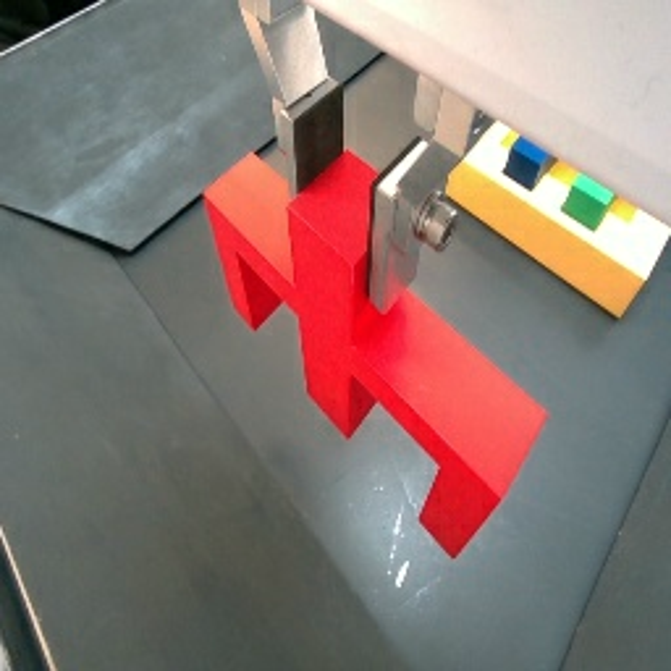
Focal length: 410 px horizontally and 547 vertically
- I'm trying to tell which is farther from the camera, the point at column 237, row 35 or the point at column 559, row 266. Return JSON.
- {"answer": "point at column 237, row 35"}
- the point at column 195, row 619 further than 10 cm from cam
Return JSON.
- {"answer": true}
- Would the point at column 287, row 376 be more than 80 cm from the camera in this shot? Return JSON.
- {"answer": false}
